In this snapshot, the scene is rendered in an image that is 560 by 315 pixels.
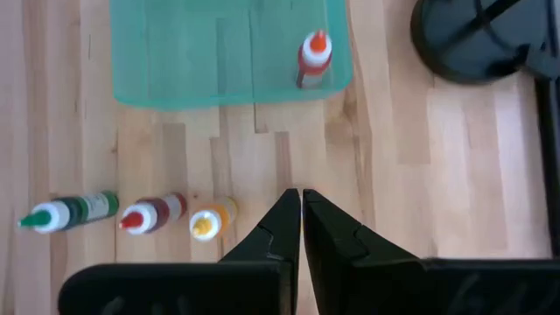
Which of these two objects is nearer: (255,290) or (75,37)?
(255,290)

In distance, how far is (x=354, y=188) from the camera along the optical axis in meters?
0.355

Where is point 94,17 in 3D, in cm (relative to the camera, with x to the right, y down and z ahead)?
(-24.1, -18.2, 36.8)

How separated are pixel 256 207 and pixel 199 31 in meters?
0.237

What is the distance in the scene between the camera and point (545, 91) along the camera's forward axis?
1.143 feet

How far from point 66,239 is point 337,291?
407 mm

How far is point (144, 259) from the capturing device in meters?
0.353

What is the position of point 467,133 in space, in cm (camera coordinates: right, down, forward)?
(24.0, -3.0, 35.7)

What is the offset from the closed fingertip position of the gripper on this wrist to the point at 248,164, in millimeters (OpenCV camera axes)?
(-47, -9, 249)

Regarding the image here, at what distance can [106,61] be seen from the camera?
0.366m

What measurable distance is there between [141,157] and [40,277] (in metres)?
0.194

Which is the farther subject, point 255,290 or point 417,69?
point 417,69

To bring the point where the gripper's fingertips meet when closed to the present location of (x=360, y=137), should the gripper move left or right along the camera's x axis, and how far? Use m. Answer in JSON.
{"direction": "right", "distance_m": 0.092}

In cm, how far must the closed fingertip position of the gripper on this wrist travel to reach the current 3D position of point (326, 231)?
3.5

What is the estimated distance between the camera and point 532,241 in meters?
0.349

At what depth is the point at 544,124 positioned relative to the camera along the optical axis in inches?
13.83

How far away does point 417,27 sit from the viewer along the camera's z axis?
0.348m

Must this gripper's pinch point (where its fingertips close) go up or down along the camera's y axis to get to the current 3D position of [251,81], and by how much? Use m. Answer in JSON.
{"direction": "up", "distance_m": 0.114}

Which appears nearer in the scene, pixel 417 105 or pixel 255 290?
pixel 255 290

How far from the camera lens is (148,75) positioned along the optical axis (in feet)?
1.194

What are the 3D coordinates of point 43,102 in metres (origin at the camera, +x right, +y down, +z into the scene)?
(-0.303, -0.070, 0.364)

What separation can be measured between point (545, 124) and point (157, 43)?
1.643ft

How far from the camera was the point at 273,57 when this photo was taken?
364 mm

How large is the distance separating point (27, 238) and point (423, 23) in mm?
558

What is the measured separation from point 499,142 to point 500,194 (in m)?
0.066
